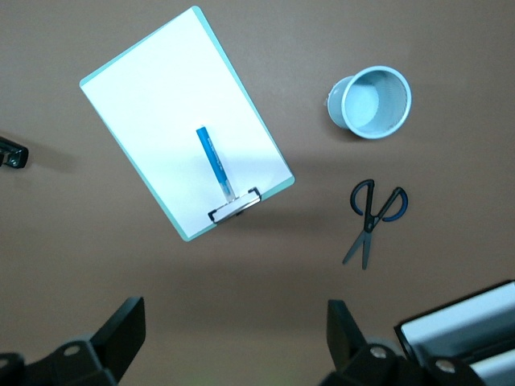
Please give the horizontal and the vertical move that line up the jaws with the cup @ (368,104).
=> Right: 0.185 m and up: 0.163 m.
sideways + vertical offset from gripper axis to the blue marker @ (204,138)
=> Left: 0.071 m and up: 0.109 m.
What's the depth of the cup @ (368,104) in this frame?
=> 0.485 m.
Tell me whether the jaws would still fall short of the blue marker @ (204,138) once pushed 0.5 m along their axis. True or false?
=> False.
